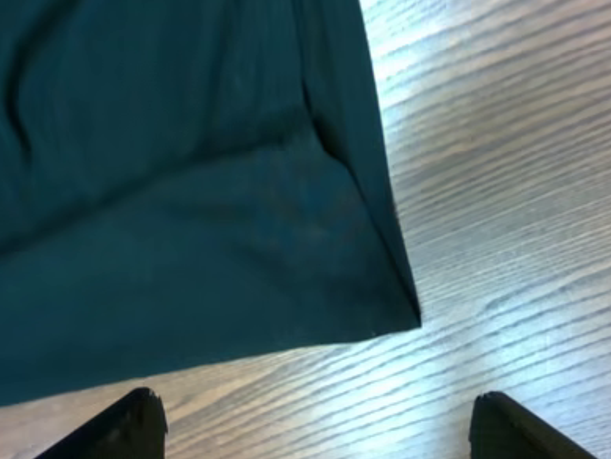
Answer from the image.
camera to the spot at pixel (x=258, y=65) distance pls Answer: The distance between the lens and the spot at pixel (x=258, y=65) is 29.7 cm.
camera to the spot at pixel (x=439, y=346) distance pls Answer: The distance between the lens and the spot at pixel (x=439, y=346) is 33.2 cm.
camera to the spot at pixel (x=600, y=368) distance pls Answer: The distance between the lens and the spot at pixel (x=600, y=368) is 31.5 cm.
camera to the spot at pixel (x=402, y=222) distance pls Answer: The distance between the lens and the spot at pixel (x=402, y=222) is 31.1 cm.
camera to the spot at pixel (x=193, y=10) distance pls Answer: The distance between the lens and the spot at pixel (x=193, y=10) is 29.4 cm.
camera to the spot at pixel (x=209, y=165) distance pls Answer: The distance between the lens and the spot at pixel (x=209, y=165) is 32.1 cm.
